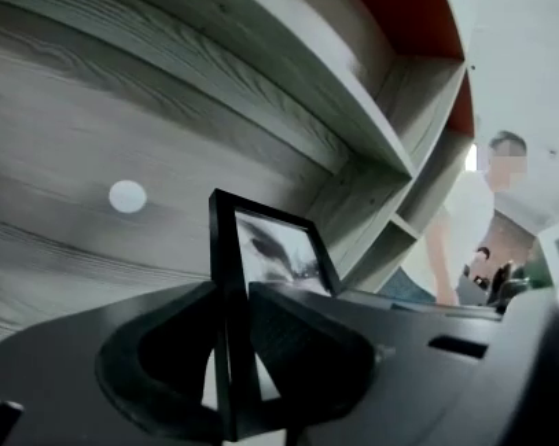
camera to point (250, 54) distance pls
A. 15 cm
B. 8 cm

A

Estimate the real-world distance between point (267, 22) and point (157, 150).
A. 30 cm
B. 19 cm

B

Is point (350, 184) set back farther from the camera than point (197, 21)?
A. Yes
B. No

A

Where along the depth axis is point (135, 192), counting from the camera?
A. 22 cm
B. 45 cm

A

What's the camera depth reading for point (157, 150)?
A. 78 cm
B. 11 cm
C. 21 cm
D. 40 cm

C

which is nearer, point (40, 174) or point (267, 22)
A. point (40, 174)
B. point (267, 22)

B

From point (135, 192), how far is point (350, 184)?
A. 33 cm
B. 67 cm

A

